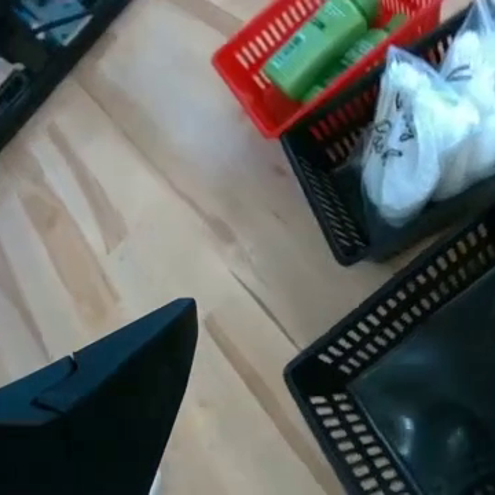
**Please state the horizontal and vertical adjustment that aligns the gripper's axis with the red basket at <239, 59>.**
You'd move 7.1 cm to the left and 6.9 cm up.

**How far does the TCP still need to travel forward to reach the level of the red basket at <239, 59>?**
29.8 cm along the approach axis.

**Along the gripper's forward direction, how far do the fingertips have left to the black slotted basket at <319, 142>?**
22.3 cm.

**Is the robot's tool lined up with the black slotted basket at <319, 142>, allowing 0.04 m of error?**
Yes

